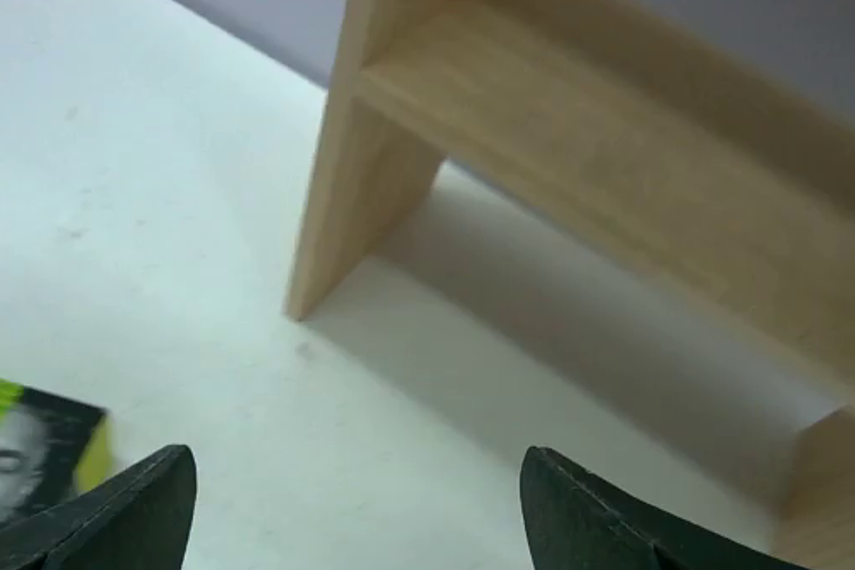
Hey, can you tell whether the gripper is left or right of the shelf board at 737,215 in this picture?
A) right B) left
B
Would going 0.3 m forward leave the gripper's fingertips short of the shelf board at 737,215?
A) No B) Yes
A
